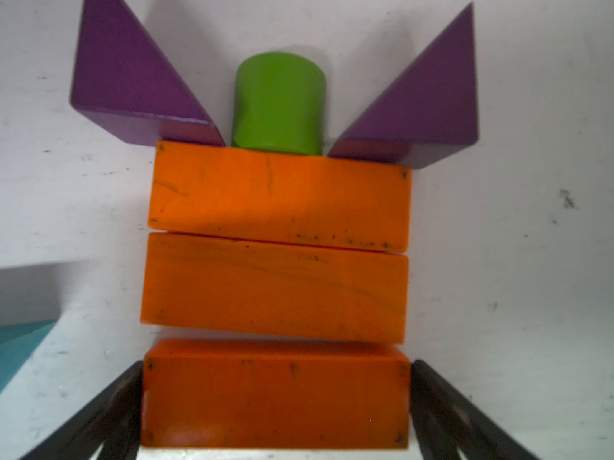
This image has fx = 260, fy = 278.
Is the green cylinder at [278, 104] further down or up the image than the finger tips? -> up
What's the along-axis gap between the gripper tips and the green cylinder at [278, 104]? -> 3.5 centimetres
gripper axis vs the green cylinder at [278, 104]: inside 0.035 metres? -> no
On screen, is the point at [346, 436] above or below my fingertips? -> below
